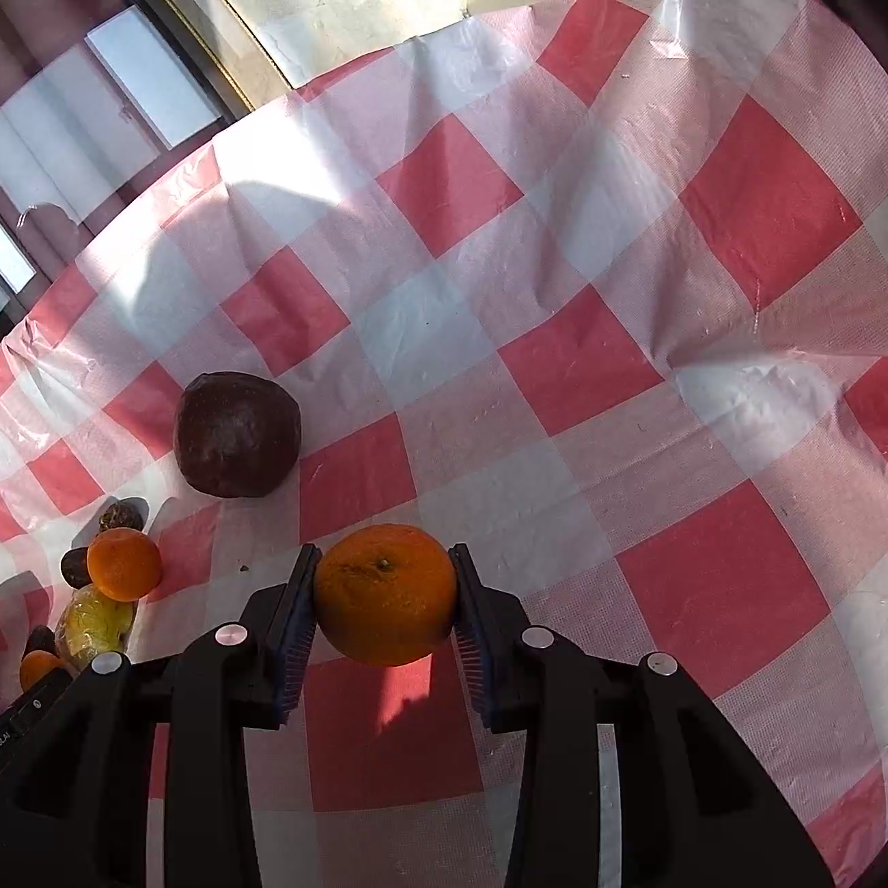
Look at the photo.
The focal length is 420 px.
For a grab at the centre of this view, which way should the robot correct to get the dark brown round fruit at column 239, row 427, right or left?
left
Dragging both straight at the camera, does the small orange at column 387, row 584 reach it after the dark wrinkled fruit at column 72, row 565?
no
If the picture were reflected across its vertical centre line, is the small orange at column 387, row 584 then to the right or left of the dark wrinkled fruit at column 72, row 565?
left
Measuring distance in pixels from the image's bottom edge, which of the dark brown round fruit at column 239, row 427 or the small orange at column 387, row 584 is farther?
the dark brown round fruit
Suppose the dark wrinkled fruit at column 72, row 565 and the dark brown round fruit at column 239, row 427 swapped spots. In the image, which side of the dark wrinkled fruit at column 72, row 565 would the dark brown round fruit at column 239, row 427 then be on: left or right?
left
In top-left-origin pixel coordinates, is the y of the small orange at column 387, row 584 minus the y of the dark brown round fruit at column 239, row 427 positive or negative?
positive
